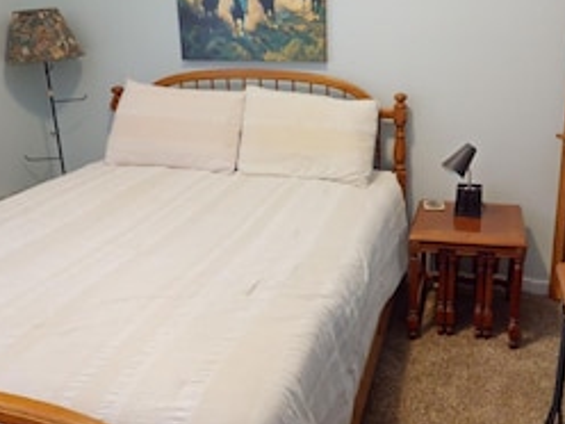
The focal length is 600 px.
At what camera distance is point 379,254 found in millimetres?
2211

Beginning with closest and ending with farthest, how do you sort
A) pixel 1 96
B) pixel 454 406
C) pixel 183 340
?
pixel 183 340 < pixel 454 406 < pixel 1 96

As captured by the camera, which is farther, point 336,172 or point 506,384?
point 336,172

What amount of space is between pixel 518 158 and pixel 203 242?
1629 mm

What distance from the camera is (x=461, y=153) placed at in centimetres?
249

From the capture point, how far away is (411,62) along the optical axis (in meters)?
2.86

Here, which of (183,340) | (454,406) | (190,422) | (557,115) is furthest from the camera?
(557,115)

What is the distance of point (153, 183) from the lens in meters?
2.81

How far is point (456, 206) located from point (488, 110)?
0.51 metres

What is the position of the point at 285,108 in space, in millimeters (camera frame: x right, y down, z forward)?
(39, -497, 2867)

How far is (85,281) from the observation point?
71.7 inches

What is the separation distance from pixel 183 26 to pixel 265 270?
1.82m

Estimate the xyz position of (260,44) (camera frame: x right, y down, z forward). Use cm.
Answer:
(-9, -86, 309)

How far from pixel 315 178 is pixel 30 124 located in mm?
1790

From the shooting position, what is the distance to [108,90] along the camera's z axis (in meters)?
3.49

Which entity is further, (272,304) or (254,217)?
(254,217)

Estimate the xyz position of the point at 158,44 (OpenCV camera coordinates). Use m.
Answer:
(-0.63, -0.90, 3.30)

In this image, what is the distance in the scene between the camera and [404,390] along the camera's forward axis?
2313 millimetres

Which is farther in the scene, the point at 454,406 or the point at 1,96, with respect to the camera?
the point at 1,96

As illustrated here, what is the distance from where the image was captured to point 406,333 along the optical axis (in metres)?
2.69

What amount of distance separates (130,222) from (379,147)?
132 cm

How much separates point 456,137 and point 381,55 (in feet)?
1.82

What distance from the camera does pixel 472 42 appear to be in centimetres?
272
